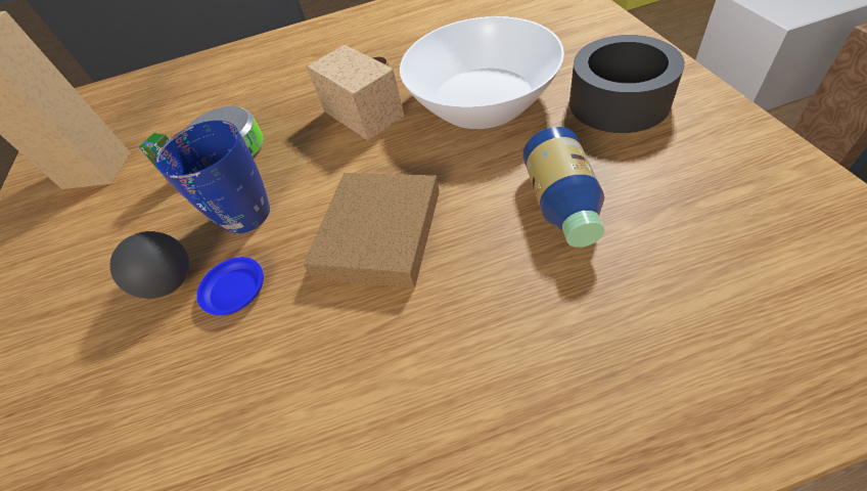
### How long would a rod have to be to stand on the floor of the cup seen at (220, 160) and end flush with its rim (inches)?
3.4

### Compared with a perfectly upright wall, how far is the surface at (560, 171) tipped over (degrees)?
73

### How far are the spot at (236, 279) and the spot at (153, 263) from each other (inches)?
2.6

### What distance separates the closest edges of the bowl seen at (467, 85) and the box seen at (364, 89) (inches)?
0.2

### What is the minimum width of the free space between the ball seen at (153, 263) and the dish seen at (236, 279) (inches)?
0.6

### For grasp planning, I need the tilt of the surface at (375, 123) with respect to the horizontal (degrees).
90

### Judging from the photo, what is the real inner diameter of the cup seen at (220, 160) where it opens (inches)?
2.8

